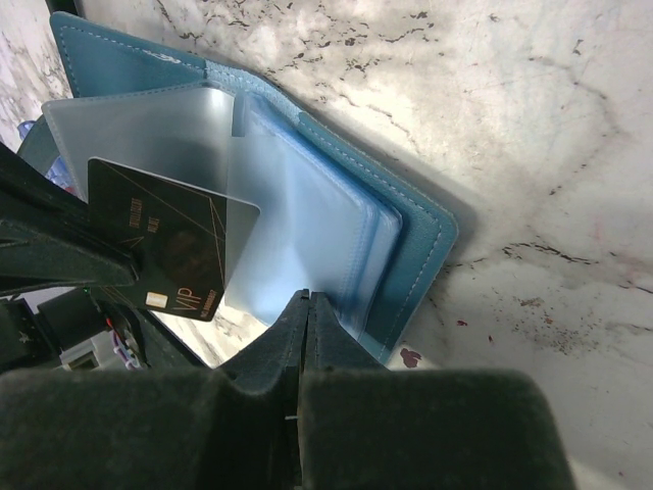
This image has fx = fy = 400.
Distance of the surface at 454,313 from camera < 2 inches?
No.
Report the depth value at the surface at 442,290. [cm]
It's 11.8 centimetres away.
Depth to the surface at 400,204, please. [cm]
Maybe 10.7 centimetres.
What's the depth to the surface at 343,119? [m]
It's about 0.117 metres away.
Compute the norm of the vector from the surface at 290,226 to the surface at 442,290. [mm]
That's roughly 55 millimetres.
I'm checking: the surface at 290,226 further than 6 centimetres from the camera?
Yes.
